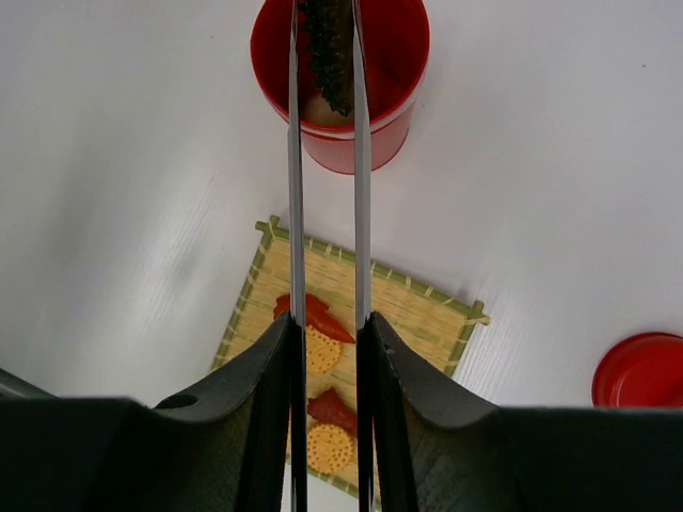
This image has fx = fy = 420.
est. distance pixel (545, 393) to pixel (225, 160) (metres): 0.373
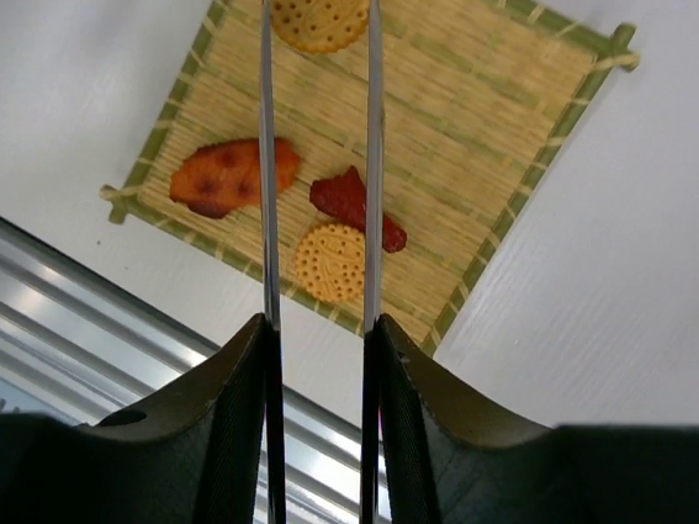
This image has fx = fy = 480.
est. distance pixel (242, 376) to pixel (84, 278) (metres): 0.262
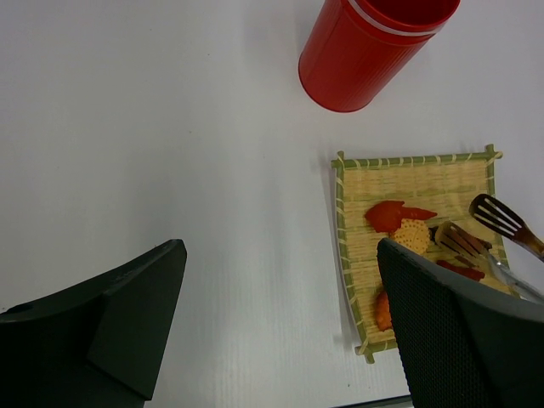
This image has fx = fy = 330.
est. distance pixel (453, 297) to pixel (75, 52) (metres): 0.427
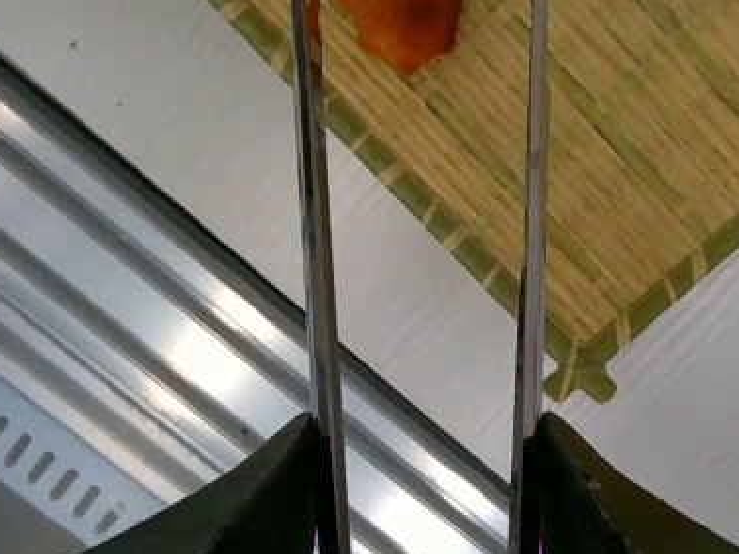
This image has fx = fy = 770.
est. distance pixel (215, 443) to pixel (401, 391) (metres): 0.076
